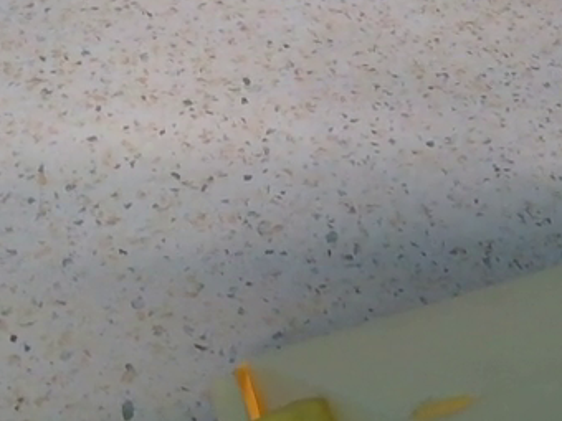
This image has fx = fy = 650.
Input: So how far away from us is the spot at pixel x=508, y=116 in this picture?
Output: About 26.6 cm from the camera.
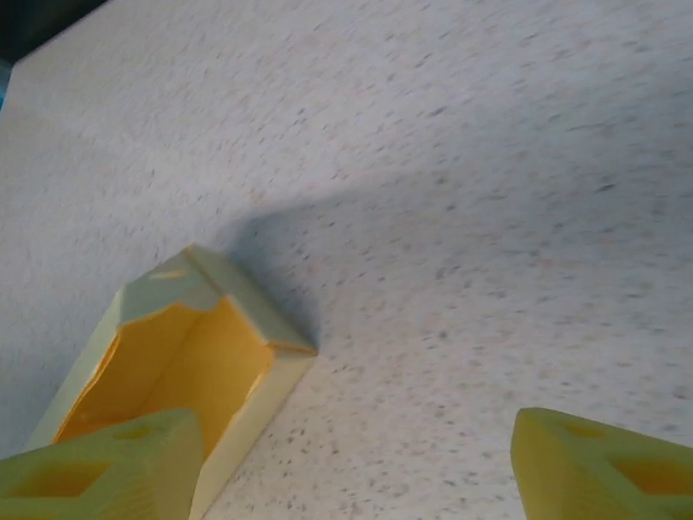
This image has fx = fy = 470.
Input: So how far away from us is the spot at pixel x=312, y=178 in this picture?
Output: About 31.4 cm from the camera.
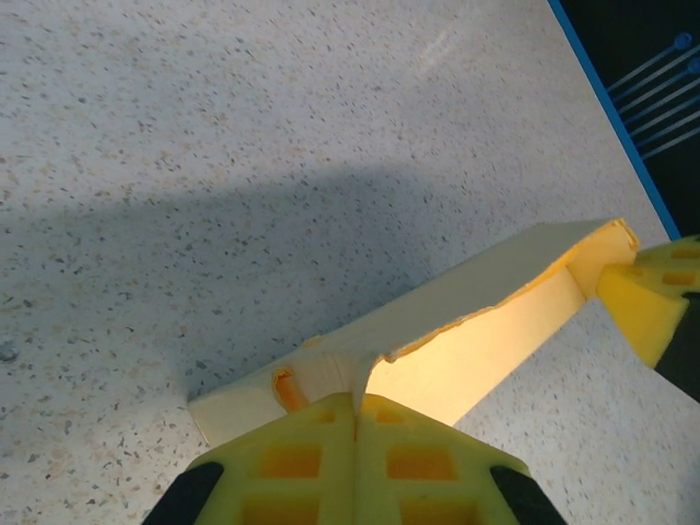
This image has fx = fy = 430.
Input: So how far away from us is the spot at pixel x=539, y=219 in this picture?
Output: About 38.6 cm from the camera.
